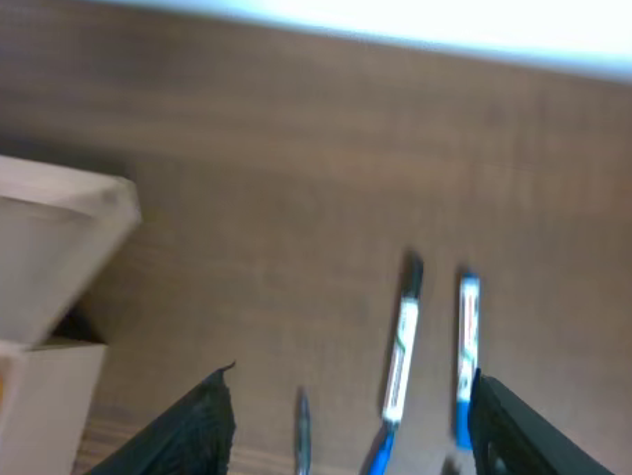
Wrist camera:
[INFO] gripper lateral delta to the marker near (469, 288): 97 millimetres to the right
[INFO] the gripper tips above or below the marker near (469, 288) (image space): below
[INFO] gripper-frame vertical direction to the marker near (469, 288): down
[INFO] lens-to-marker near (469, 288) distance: 380 millimetres
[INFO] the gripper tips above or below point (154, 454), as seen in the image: above
